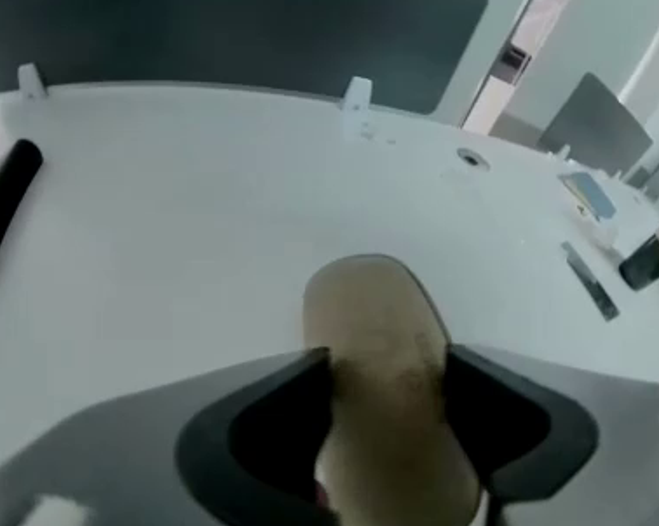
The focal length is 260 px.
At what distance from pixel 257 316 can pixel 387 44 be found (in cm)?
39.6

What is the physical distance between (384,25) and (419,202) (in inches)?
10.49

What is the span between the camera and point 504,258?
269mm

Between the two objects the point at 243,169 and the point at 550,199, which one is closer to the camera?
the point at 243,169

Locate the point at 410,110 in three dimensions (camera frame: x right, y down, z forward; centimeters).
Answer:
(13.7, -27.4, 40.6)

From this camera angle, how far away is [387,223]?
264 mm

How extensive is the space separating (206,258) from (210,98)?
0.891ft

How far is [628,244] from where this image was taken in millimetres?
376

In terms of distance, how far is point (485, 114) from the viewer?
0.71m

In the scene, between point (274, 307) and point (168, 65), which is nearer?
point (274, 307)

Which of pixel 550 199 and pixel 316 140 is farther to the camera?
pixel 550 199

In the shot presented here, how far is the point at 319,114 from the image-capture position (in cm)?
36.4

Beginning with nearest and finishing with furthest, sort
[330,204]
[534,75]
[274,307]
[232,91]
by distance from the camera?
[274,307] → [330,204] → [232,91] → [534,75]

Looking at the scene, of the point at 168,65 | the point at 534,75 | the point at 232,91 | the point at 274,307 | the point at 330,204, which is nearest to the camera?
the point at 274,307

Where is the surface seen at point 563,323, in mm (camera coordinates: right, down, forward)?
(264, 81, 230)

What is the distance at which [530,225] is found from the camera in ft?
1.05

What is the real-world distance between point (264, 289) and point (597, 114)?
2.866 feet

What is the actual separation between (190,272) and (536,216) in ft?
1.52

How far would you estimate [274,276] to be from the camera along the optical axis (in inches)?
8.20

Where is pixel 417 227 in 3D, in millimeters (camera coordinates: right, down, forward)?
(94, -38, 270)

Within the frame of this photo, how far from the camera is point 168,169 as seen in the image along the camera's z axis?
0.24 meters

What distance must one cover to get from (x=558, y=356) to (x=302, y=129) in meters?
0.41

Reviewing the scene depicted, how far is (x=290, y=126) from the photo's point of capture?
32.9 cm
